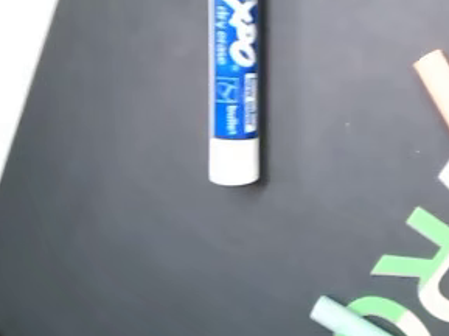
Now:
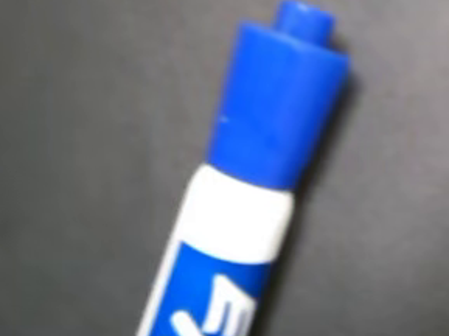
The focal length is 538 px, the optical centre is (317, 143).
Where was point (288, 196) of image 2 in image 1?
out of view
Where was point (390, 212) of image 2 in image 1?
out of view
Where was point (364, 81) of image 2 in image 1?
out of view
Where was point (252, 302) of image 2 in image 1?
out of view
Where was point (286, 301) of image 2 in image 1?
out of view
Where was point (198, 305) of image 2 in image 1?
out of view
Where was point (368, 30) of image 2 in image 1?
out of view
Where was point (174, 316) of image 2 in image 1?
out of view
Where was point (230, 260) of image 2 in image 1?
out of view
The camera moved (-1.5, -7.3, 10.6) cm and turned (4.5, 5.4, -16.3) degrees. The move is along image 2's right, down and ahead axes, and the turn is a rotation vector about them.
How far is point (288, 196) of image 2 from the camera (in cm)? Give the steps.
Same point in image 1: out of view, so can't triangulate
Depth: about 8.4 cm
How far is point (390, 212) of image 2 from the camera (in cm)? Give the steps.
Same point in image 1: out of view, so can't triangulate
Depth: about 8.8 cm
